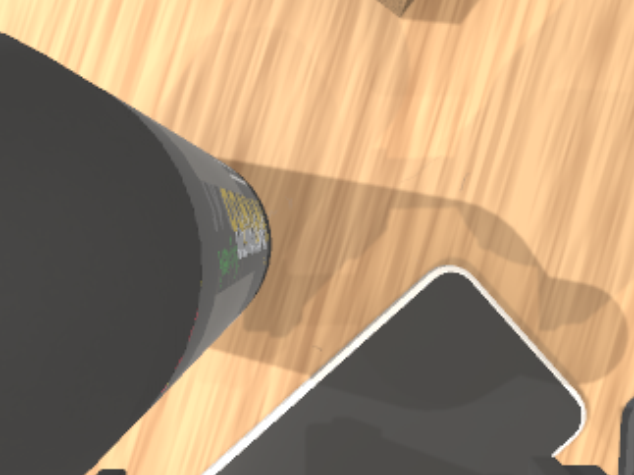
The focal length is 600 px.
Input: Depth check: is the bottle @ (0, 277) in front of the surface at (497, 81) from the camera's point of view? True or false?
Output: True
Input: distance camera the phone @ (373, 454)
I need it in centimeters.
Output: 20.8 centimeters
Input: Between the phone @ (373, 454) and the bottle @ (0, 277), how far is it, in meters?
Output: 0.176 meters
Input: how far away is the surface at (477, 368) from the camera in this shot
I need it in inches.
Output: 8.2 inches
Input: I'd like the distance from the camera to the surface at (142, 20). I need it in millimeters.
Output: 215 millimeters
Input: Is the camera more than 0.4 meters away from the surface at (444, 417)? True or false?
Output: False
